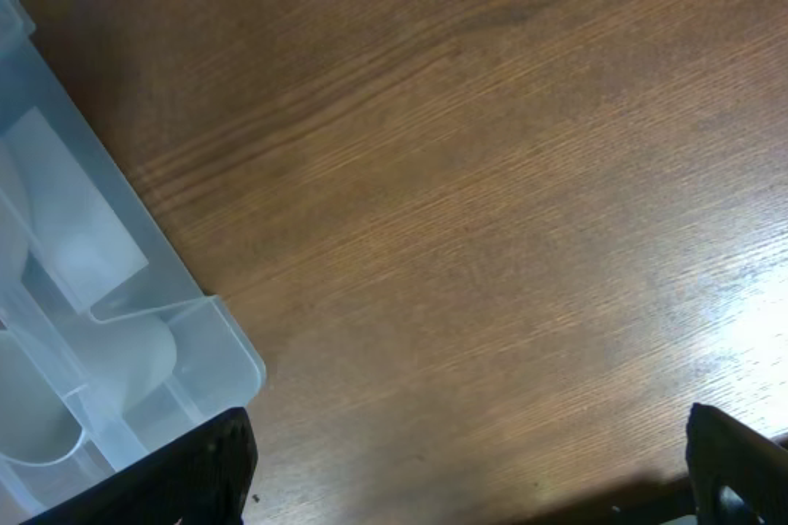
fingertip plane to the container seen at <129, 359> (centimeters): 15.5
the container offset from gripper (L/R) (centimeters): 19.6 to the left
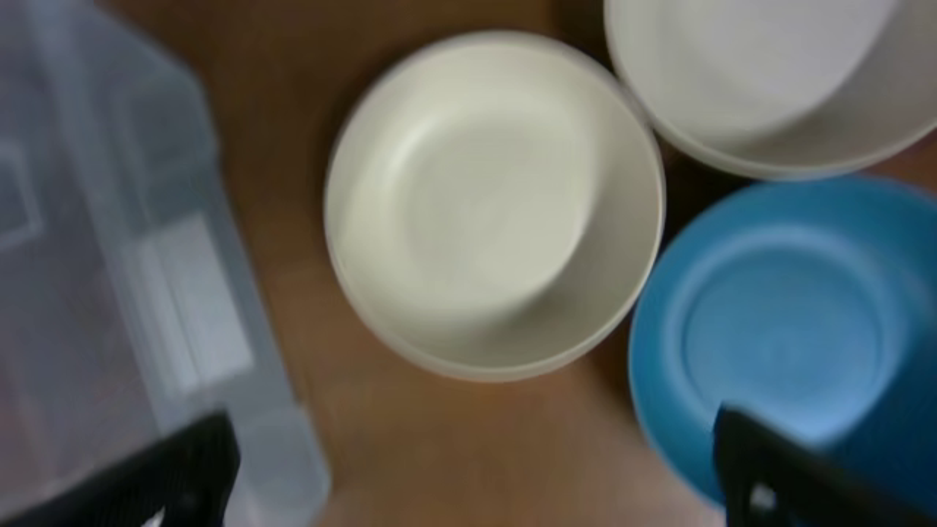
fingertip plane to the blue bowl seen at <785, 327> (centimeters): 18.7
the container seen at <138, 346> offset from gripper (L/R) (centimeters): 26.0 to the left
